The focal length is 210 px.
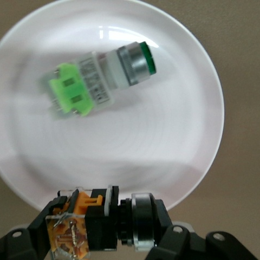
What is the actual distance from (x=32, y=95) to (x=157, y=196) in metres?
0.139

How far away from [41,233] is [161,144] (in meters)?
0.112

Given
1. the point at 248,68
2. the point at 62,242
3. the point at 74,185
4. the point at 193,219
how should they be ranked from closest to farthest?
the point at 62,242
the point at 248,68
the point at 74,185
the point at 193,219

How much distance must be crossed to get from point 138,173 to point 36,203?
9.5cm

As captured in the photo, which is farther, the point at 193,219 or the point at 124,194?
the point at 193,219

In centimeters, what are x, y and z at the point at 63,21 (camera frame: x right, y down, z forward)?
(-4.5, -7.3, 13.9)

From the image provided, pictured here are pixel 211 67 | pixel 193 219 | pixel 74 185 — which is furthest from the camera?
pixel 193 219

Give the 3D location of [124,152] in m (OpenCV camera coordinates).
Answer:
(-0.005, 0.020, 0.185)

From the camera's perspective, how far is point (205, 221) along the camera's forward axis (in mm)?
220

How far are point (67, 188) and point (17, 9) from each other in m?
0.150

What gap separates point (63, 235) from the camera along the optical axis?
12.1 centimetres

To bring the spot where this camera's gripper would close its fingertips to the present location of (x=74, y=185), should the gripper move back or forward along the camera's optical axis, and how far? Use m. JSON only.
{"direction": "forward", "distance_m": 0.029}

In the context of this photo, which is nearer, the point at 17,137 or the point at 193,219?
the point at 17,137

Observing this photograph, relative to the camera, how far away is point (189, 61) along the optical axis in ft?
0.499

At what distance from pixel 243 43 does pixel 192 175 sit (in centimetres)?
11.0

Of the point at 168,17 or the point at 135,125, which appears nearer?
the point at 168,17

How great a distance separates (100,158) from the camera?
185mm

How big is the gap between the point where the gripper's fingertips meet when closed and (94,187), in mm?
34

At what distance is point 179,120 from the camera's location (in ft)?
0.577

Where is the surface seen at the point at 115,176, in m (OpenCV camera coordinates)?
(-0.013, 0.043, 0.191)

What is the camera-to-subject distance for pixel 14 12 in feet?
0.471

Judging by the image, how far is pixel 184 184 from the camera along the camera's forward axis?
0.185 meters

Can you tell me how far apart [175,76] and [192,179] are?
0.286 feet

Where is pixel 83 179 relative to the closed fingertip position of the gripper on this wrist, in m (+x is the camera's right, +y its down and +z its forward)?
(-0.024, -0.015, 0.027)

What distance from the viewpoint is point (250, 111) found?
0.589 ft

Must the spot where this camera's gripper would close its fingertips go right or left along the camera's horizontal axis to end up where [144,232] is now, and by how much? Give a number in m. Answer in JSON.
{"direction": "right", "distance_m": 0.028}

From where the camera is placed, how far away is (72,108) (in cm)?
14.1
